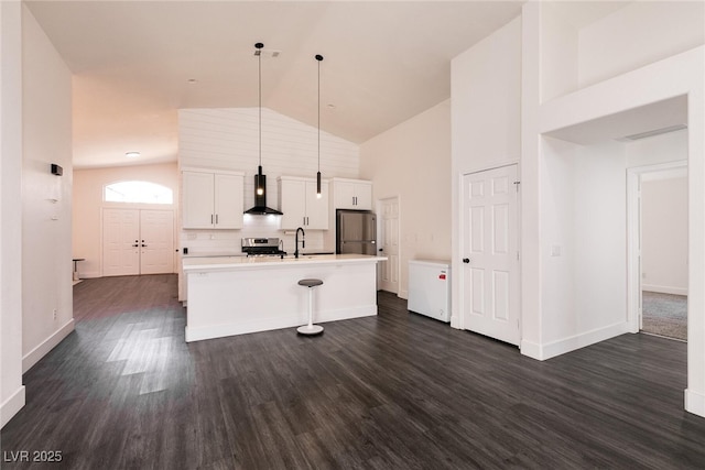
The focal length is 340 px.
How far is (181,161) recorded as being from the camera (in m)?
6.22

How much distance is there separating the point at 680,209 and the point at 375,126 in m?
6.28

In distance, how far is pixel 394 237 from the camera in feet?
22.4

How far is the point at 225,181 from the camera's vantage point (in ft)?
20.5

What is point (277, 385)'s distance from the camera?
2.82 meters

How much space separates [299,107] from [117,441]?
5.91 m

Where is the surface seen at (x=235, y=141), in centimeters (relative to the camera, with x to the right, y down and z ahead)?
(-233, -186, 668)

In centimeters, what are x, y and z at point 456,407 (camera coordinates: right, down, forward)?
(76, 126, 245)

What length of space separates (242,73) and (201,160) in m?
2.00

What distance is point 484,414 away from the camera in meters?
2.36

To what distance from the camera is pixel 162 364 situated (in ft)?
10.8

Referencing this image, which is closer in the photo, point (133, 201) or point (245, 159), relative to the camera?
point (245, 159)

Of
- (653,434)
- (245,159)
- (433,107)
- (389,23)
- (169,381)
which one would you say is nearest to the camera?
(653,434)

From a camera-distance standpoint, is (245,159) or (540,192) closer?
(540,192)

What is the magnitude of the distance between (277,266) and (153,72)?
10.3 feet

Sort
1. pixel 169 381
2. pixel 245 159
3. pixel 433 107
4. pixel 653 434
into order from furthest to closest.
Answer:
pixel 245 159, pixel 433 107, pixel 169 381, pixel 653 434

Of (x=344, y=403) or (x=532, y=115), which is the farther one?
(x=532, y=115)

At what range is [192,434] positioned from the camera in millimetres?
2133

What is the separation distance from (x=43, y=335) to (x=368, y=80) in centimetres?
521

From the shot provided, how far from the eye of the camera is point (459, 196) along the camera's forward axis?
4.35m

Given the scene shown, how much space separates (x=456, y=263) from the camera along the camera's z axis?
4406 millimetres

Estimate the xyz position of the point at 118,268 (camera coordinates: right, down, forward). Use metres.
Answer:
(-6.90, 0.97, 9.91)

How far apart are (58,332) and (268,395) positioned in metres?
3.01
